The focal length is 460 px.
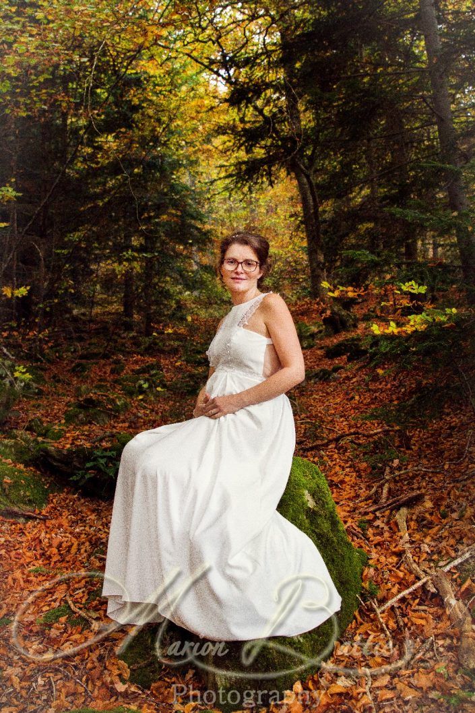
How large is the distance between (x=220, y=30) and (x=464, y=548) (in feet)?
25.5

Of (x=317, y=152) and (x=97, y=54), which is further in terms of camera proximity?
(x=317, y=152)

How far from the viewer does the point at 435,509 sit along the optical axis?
3789 millimetres

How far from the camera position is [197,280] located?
11562mm

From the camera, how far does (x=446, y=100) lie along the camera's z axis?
522 cm

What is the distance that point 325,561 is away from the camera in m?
2.93

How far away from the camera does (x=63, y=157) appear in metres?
9.91

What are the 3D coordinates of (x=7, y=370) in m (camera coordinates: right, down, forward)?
(-3.10, 0.19, 6.13)

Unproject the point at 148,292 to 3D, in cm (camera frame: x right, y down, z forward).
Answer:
(-223, -162, 1143)

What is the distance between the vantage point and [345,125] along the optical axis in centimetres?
637

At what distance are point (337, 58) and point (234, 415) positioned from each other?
18.9 feet

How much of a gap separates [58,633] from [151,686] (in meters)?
0.87

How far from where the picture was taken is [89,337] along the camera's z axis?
11.9 m

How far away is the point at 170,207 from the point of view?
35.7 feet

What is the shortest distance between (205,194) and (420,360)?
30.3 ft

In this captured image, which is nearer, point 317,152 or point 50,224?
point 317,152

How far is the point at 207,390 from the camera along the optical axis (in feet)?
10.4

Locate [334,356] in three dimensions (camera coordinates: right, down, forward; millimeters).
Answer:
(1935, 7, 9078)

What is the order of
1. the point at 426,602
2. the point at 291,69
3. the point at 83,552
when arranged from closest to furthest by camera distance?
the point at 426,602, the point at 83,552, the point at 291,69

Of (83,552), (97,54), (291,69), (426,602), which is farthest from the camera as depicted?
(291,69)

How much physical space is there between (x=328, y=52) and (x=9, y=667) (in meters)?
7.63

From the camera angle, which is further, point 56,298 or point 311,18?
point 56,298

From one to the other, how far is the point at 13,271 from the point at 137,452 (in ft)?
23.8
